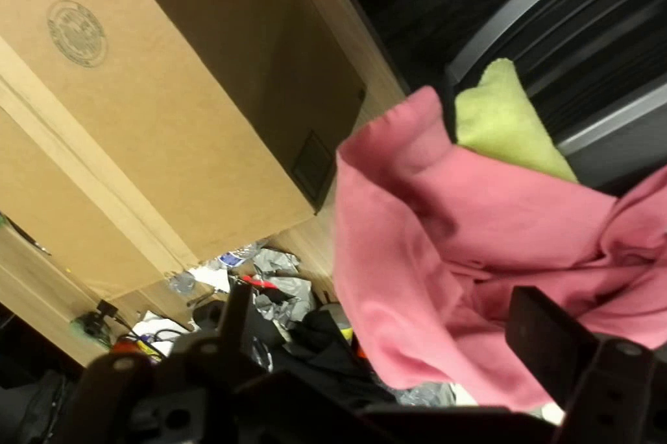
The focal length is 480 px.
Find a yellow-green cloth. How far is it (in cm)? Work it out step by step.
Position in the image: (499, 130)
Endpoints: (478, 153), (539, 119)
Span in pixels = √((539 - 478)² + (153 - 119)²) = 70 px
Real span ≈ 3.3 cm
Depth = focal length · real span / span in pixels = 480 · 3.3 / 70 = 22.6 cm
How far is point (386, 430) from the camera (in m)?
0.083
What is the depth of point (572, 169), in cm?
24.5
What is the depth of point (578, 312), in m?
0.254
